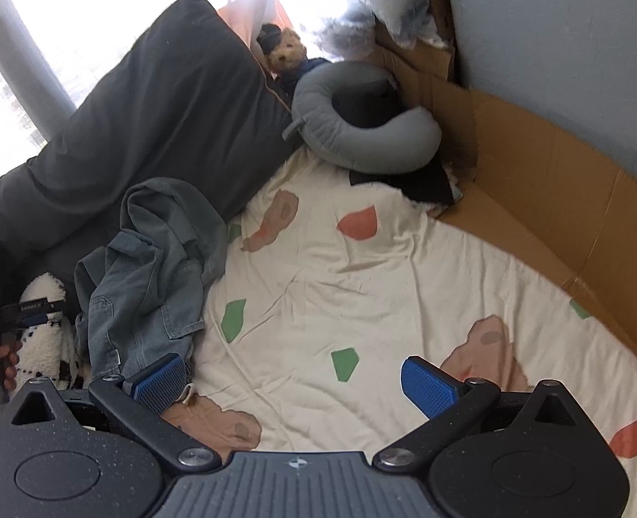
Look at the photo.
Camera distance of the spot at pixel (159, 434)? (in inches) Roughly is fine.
2 inches
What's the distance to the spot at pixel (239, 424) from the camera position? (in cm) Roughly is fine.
45 centimetres
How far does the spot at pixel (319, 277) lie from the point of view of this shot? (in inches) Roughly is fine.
23 inches
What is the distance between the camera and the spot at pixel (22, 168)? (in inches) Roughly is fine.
20 inches
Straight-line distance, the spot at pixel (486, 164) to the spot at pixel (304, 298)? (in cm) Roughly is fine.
43 centimetres
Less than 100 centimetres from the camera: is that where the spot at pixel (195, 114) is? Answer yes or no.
Yes
